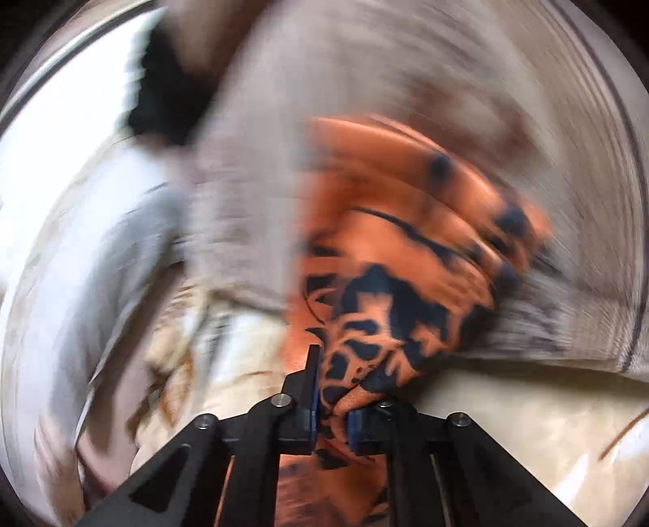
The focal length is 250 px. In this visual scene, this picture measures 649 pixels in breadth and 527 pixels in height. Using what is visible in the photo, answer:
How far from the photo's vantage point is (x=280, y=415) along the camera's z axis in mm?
70

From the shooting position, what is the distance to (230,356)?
0.799 feet

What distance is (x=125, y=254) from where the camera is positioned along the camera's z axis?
36.5 cm

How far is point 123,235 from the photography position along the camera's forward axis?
357mm

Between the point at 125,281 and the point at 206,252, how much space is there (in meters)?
0.27

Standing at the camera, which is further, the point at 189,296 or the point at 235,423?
the point at 189,296

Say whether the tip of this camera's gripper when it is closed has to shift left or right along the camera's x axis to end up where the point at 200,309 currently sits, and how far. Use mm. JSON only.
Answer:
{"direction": "left", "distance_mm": 228}

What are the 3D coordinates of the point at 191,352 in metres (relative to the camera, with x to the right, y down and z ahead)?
(-0.214, 0.103, 0.337)

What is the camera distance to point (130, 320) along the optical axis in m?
0.40

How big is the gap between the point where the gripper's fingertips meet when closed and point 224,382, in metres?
0.16

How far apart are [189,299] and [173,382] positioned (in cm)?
16.6

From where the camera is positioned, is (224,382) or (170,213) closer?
(224,382)

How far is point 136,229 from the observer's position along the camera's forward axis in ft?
1.23

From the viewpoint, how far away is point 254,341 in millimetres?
231

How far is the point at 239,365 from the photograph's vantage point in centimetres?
22.5

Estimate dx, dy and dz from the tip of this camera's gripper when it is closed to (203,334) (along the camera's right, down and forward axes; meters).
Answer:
(-0.188, 0.036, 0.203)

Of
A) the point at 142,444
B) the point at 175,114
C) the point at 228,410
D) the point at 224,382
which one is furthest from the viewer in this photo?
the point at 175,114

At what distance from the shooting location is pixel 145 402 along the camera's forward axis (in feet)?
1.16

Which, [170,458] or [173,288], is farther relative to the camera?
[173,288]

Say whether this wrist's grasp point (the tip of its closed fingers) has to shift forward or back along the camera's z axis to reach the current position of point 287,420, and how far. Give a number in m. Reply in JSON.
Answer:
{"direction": "back", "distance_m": 0.059}

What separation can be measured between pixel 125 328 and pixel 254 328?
388mm

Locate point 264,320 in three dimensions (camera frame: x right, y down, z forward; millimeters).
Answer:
(-65, 34, 243)

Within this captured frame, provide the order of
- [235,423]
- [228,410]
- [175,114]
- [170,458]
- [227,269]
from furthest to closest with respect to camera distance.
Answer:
[175,114]
[227,269]
[228,410]
[235,423]
[170,458]

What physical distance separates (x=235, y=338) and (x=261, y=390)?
0.303 ft

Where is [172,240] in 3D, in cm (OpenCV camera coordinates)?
(-32.3, -9.4, 43.7)

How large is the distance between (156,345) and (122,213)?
52.7 centimetres

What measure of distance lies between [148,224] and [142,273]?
99 millimetres
